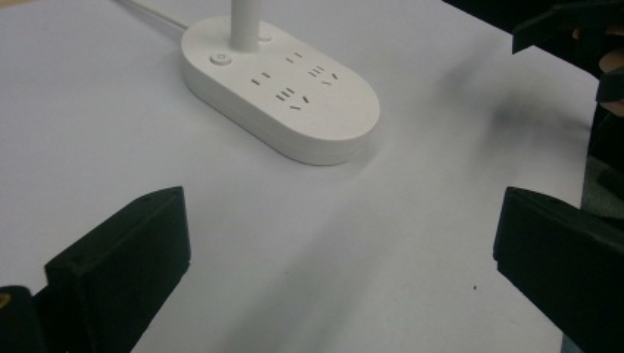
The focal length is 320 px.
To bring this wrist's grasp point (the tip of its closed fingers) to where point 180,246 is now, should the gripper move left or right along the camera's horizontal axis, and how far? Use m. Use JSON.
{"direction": "left", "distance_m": 0.044}

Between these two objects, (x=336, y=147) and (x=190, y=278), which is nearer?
(x=190, y=278)

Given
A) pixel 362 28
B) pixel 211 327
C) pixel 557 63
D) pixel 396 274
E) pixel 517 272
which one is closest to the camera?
pixel 517 272

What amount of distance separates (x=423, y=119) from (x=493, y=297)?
0.551 feet

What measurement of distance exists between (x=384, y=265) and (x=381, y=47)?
0.271m

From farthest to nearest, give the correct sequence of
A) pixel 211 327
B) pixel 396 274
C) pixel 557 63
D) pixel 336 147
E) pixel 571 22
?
1. pixel 557 63
2. pixel 571 22
3. pixel 336 147
4. pixel 396 274
5. pixel 211 327

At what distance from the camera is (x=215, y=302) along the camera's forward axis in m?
0.173

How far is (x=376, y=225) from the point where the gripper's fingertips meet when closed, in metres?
0.121

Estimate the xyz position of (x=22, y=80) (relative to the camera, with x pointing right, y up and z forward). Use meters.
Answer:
(-0.215, 0.072, 0.236)

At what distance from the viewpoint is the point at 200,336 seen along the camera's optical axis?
0.162 metres

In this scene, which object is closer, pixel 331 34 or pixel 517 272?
pixel 517 272

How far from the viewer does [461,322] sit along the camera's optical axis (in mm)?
195

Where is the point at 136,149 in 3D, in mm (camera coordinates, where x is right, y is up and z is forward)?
(-121, 19, 221)

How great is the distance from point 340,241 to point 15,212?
191 mm

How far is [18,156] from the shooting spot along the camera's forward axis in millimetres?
200

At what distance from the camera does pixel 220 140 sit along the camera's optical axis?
9.48 inches

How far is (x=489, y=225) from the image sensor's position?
24.7 centimetres

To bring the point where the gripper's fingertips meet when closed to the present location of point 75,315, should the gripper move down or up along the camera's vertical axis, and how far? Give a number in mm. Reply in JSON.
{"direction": "down", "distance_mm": 17}

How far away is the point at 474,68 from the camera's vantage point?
15.47 inches

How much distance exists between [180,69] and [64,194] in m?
0.141

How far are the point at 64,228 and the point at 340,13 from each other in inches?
14.64

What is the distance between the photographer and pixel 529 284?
0.251 ft

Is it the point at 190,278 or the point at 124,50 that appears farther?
the point at 124,50

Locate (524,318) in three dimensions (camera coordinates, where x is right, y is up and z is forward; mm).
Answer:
(140, -93, 206)

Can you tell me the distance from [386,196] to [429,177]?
48mm

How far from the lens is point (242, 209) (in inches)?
8.29

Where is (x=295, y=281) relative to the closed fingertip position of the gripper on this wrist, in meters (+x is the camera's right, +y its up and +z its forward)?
(-0.020, -0.056, 0.077)
